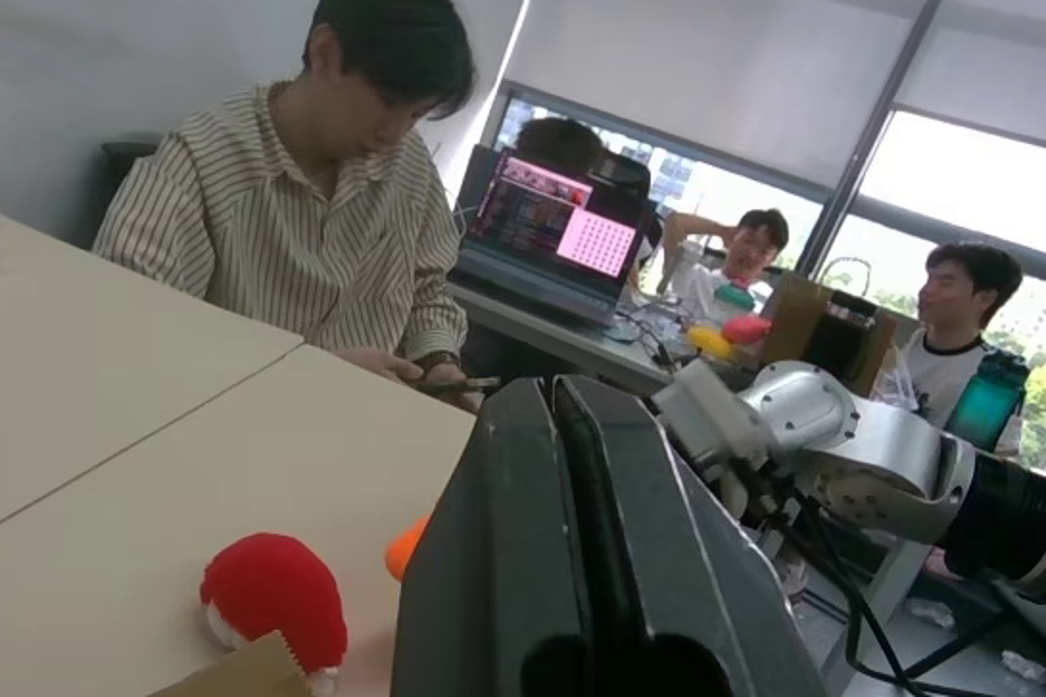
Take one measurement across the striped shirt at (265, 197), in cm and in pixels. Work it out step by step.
Real span ≈ 43.4 cm
Edge pixels: (157, 153), (446, 271)
Apparent span = √((446 − 157)² + (271 − 153)²) = 312 px
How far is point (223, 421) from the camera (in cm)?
54.9
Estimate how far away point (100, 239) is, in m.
0.979
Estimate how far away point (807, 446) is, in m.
0.388
